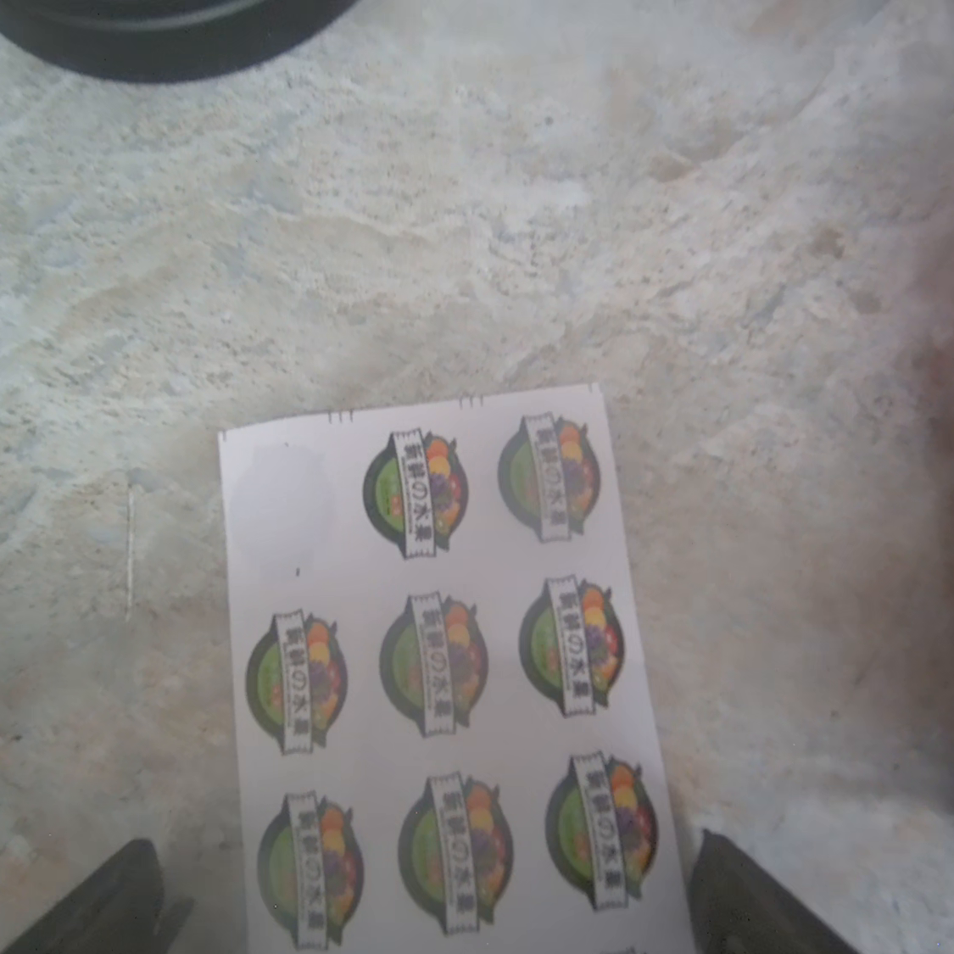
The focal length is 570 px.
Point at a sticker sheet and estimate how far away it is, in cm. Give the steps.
Position in the image: (463, 867)
Edges: (236, 725), (650, 701)
Apparent size = √((650 - 236)² + (725 - 701)²) = 415 px
True size ≈ 7.0 cm
Depth = focal length · true size / apparent size = 570 · 7.0 / 415 = 9.6 cm
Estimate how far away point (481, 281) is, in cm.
11.0
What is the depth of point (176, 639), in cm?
10.0
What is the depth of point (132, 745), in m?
0.10
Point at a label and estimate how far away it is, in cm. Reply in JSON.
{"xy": [610, 888], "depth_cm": 9.0}
